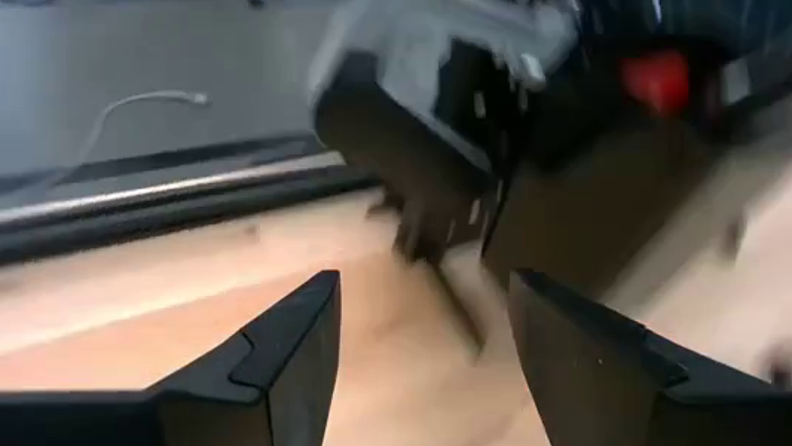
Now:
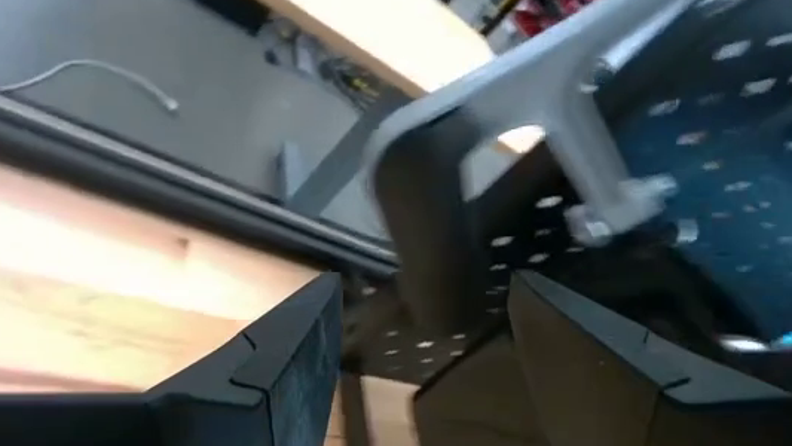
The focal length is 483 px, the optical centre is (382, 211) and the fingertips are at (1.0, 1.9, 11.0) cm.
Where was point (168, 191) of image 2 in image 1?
[208, 201]
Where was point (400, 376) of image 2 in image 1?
[468, 238]
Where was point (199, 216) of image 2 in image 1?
[248, 205]
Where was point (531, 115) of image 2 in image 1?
[414, 20]
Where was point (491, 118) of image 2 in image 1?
[378, 41]
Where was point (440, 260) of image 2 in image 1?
[424, 158]
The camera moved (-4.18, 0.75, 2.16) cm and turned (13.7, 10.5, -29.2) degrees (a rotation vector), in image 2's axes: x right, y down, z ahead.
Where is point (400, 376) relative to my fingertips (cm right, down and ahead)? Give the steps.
Match in image 1: (468, 238)
Lens distortion: small
Corrected for the turn = (468, 238) rotated by (-13.7, -10.5, 29.2) degrees = (329, 370)
Disparity in x = 329 − 400 = -71 px
Pixels from centre = 329 − 382 = -53 px
Depth = (focal length × move right − pixels from centre × move ahead) / disparity = (483 × (-4.18) − (-53) × 2.16) / (-71) = (-2018.94 − (-114.48)) / (-71) = -1904.46 / (-71) = 26.8 cm
Right of the camera = (x − centre x) × depth / focal length = (400 − 382) × 26.8 / 483 = 1.0 cm
Down from the camera = (y − centre y) × depth / focal length = (376 − 211) × 26.8 / 483 = 9.2 cm
From the fingertips = (right, down, depth) − fingertips = (1.0, 9.2, 26.8) − (1.0, 1.9, 11.0) = (0.0, 7.3, 15.8) cm
Between the fingers? no
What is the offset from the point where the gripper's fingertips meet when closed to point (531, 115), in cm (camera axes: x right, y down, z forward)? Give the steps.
Match in image 1: (414, 20)
Lens distortion: small
Corrected for the turn = (414, 20) rotated by (-13.7, -10.5, 29.2) degrees = (385, 156)
Disparity in x = 385 − 531 = -146 px
Pixels from centre = 385 − 382 = 3 px
Depth = (focal length × move right − pixels from centre × move ahead) / disparity = (483 × (-4.18) − 3 × 2.16) / (-146) = (-2018.94 − 6.48) / (-146) = -2025.42 / (-146) = 13.9 cm
Right of the camera = (x − centre x) × depth / focal length = (531 − 382) × 13.9 / 483 = 4.3 cm
Down from the camera = (y − centre y) × depth / focal length = (115 − 211) × 13.9 / 483 = -2.8 cm
From the fingertips = (right, down, depth) − fingertips = (4.3, -2.8, 13.9) − (1.0, 1.9, 11.0) = (3.3, -4.7, 2.9) cm
Between the fingers? no
